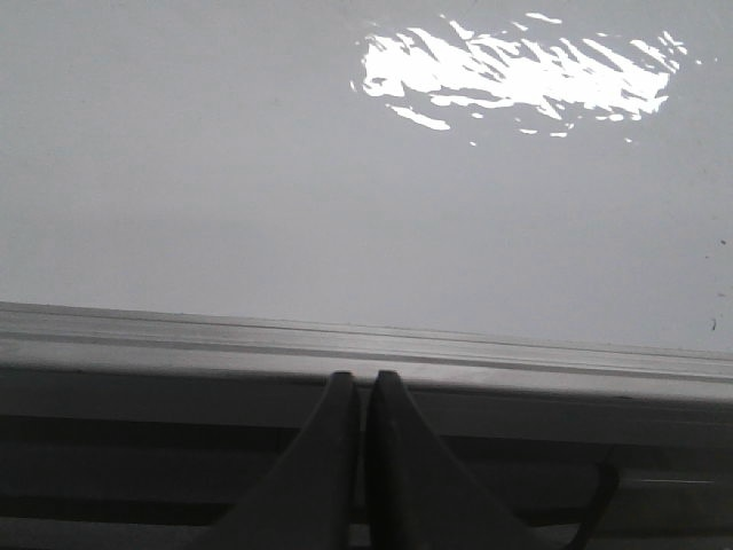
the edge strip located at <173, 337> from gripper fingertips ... 80 mm.
